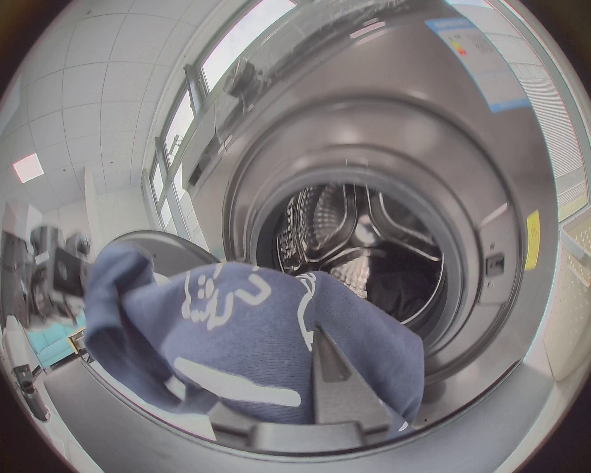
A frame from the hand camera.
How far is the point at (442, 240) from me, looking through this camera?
About 4.8 in.

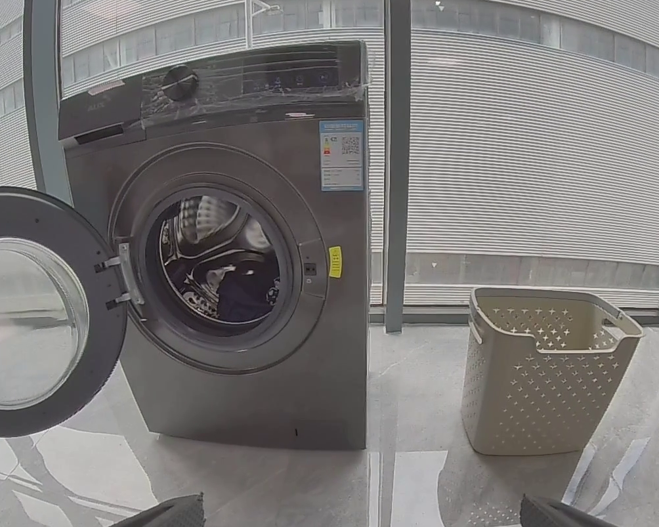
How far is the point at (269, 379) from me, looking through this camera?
About 27.1 in.

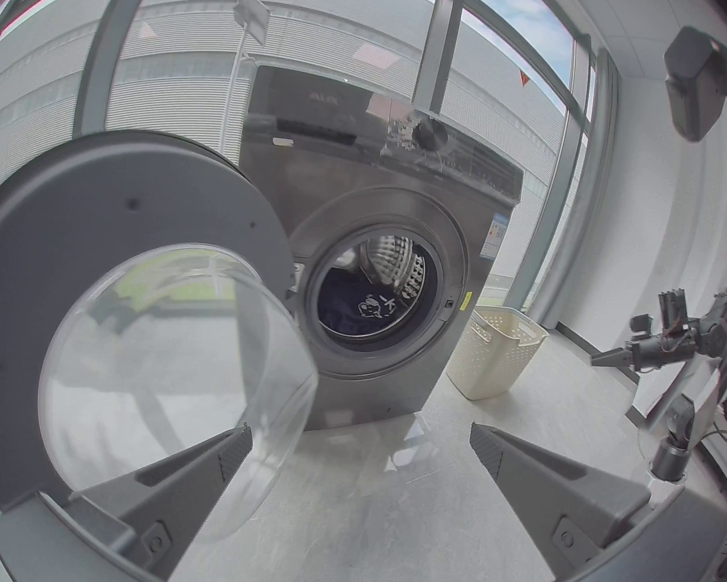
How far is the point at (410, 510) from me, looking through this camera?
About 18.1 in.

